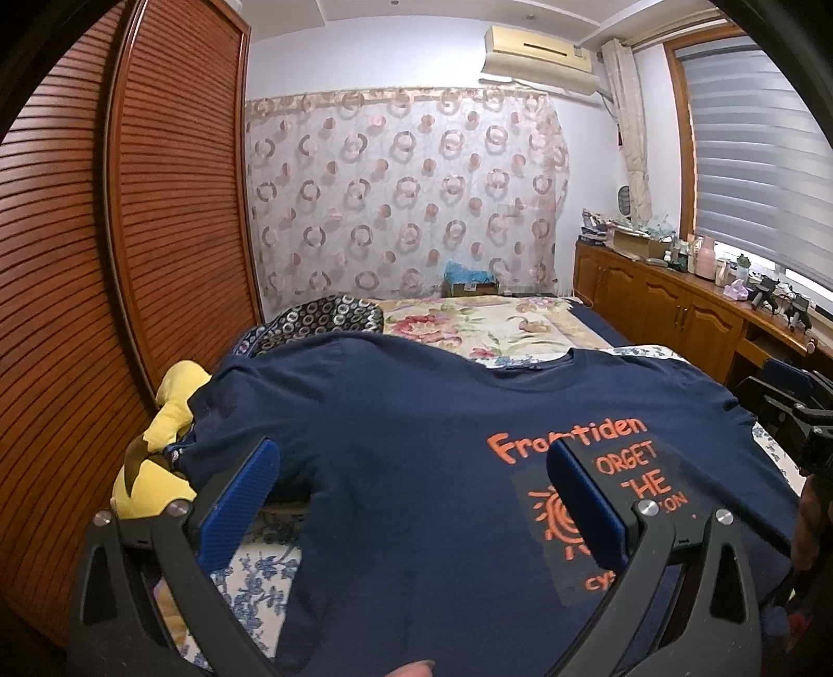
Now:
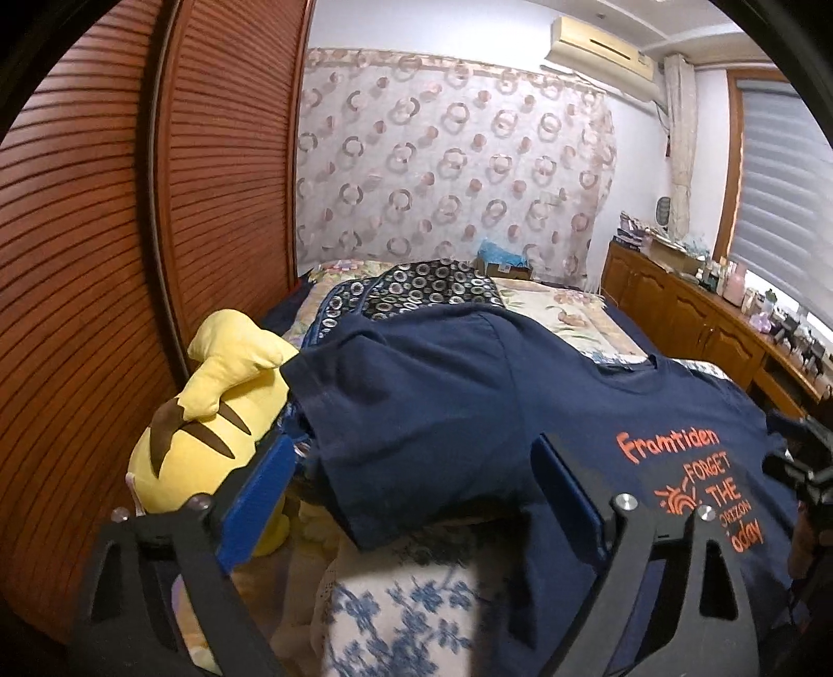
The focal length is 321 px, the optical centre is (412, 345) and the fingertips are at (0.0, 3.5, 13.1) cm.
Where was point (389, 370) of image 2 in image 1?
[244, 394]
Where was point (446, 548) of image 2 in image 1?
[290, 532]
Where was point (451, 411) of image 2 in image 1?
[270, 420]
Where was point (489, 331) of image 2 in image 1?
[338, 354]
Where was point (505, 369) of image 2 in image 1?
[335, 385]
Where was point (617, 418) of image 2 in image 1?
[491, 420]
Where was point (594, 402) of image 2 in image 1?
[460, 407]
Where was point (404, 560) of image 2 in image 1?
[257, 539]
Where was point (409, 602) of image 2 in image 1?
[253, 570]
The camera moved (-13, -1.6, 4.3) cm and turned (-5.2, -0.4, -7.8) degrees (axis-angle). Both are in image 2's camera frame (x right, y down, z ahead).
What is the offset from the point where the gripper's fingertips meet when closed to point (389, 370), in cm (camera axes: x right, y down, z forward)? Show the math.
In image 1: (244, 394)
Lens distortion: too large to triangulate
Depth by eye ≈ 20.0 cm
Right of the camera = (x − centre x) × depth ÷ focal length = (389 − 412) × 20.0 ÷ 321 = -1.4 cm
Down from the camera = (y − centre y) × depth ÷ focal length = (370 − 345) × 20.0 ÷ 321 = 1.6 cm
Offset = (right, down, depth) − fingertips = (-1.4, 1.6, 20.0) − (0.0, 3.5, 13.1) = (-1.4, -1.9, 6.9) cm
Between the fingers? no
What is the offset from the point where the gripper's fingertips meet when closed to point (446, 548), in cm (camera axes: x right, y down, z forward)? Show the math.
In image 1: (290, 532)
Lens distortion: too large to triangulate
Depth by eye ≈ 17.0 cm
Right of the camera ≈ 2.1 cm
Down from the camera ≈ 12.6 cm
Offset = (right, down, depth) − fingertips = (2.1, 12.6, 17.0) − (0.0, 3.5, 13.1) = (2.1, 9.1, 3.9) cm
Between the fingers? no
